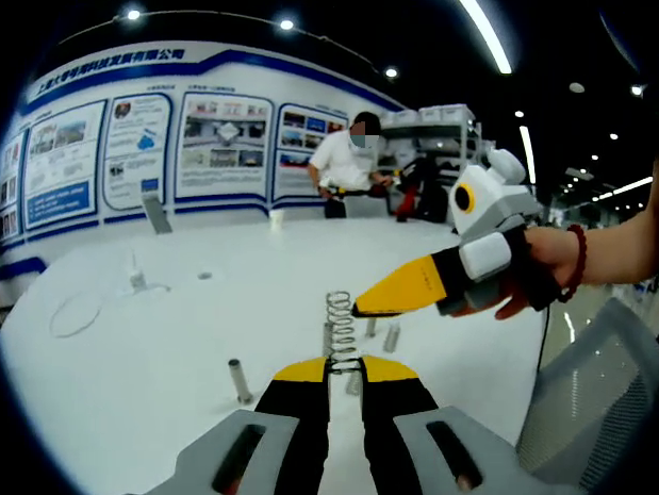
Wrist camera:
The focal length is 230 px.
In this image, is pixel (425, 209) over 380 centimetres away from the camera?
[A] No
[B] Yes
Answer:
A
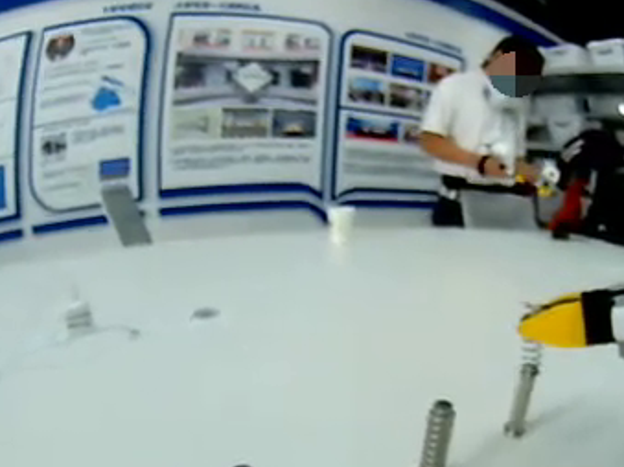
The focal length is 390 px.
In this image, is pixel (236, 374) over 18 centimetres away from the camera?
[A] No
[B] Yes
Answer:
B
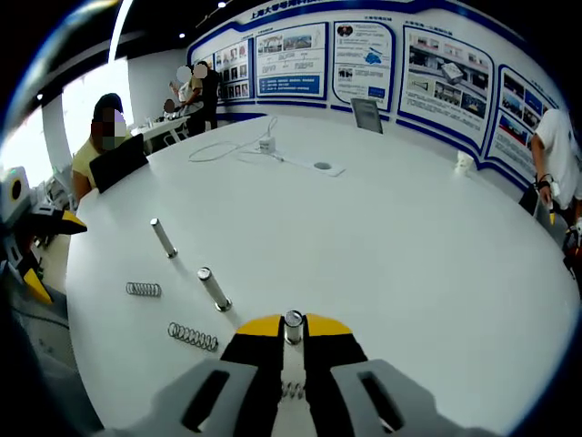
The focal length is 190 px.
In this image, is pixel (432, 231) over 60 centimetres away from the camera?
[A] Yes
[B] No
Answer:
B
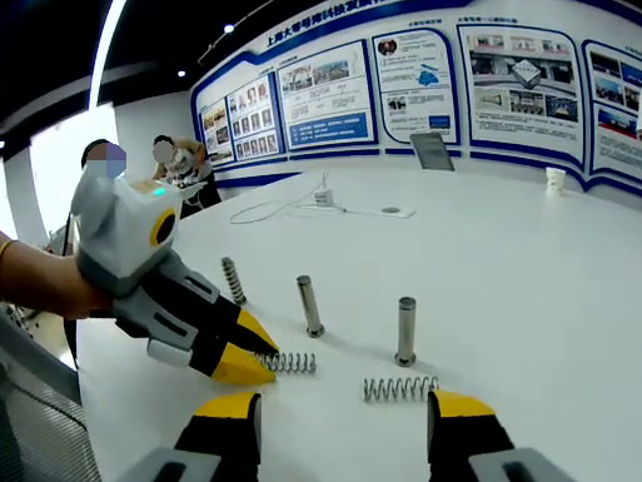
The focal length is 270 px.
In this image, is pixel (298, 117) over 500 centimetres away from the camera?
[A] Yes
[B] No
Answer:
B
